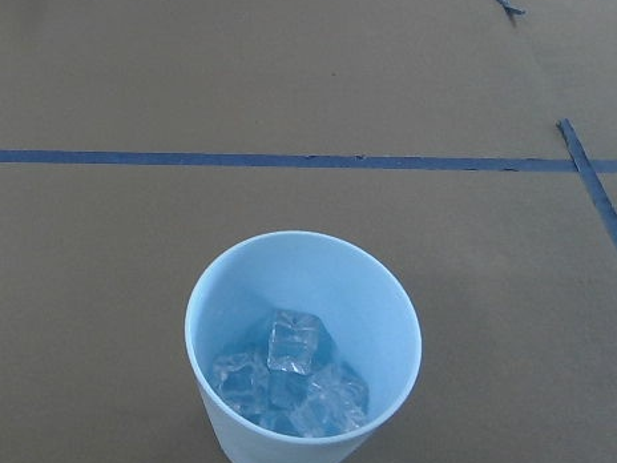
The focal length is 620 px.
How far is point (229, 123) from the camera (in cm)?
38.5
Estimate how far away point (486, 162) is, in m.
0.37
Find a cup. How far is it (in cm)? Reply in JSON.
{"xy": [315, 273], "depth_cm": 23.7}
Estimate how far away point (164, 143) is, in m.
0.37
